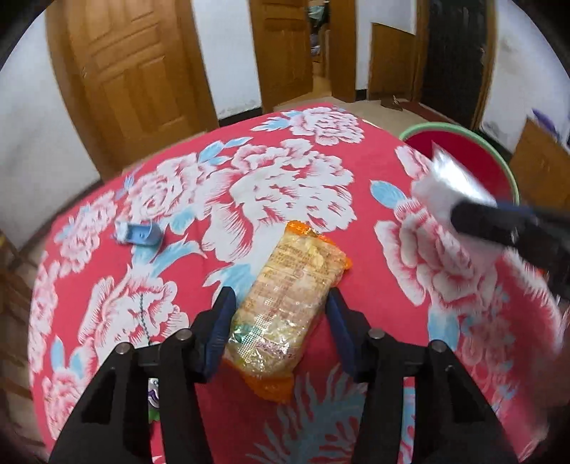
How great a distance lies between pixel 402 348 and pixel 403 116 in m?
2.160

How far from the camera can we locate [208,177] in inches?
8.38

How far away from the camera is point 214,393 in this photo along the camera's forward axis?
9.5cm

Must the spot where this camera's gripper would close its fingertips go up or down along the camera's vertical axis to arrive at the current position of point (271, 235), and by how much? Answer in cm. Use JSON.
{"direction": "up", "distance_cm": 3.6}

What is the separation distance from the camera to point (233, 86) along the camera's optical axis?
1233 millimetres

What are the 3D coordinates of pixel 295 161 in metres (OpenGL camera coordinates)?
(0.014, 0.077, -0.218)

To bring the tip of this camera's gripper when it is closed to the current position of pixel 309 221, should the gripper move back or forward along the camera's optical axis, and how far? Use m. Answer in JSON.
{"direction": "forward", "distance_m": 0.036}

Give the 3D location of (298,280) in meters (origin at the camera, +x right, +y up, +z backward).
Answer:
(0.008, -0.023, -0.115)

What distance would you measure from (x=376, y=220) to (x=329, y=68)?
91.27 inches

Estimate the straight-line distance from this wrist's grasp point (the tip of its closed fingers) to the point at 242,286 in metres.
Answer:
0.026

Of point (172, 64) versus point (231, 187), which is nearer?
point (231, 187)

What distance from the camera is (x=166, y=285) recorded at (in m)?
0.141

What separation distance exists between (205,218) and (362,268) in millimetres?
131

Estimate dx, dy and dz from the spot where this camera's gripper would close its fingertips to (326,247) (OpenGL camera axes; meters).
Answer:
(0.027, 0.028, -0.001)

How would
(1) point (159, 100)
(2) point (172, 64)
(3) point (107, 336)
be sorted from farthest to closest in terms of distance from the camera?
(1) point (159, 100), (2) point (172, 64), (3) point (107, 336)

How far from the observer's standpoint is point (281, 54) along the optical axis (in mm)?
1438

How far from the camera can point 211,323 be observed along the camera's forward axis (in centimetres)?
8.5

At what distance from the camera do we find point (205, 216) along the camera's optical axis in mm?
179

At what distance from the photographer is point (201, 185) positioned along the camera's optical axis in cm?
20.6

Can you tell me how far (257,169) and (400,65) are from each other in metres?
2.528

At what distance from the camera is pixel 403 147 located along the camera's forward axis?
0.230 metres

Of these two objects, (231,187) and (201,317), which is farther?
(231,187)

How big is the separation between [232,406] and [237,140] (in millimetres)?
280

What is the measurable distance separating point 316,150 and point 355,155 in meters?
0.043

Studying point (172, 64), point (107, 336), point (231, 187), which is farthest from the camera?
point (172, 64)

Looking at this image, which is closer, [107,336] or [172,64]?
[107,336]

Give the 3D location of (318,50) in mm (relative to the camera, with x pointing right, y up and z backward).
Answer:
(511, 2635, -2249)
